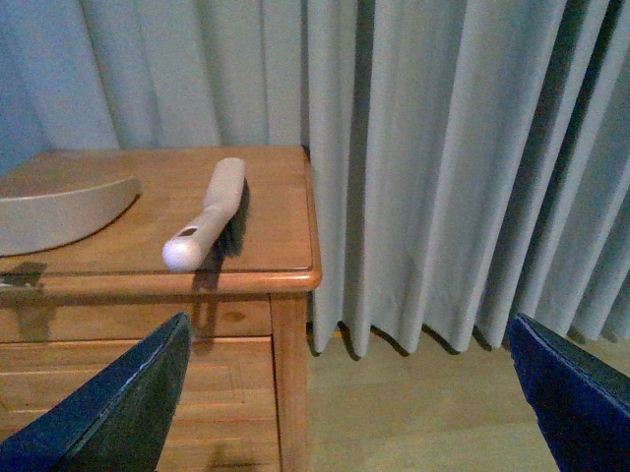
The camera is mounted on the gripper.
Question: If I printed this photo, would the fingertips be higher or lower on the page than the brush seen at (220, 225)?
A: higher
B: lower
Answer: B

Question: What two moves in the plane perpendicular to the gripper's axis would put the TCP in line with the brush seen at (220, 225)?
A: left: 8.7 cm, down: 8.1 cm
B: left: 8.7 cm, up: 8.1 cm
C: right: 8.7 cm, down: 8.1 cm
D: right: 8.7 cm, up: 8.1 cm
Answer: A

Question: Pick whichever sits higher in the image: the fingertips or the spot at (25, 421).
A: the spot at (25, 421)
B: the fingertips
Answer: B

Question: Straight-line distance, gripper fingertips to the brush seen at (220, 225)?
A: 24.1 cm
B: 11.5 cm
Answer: A

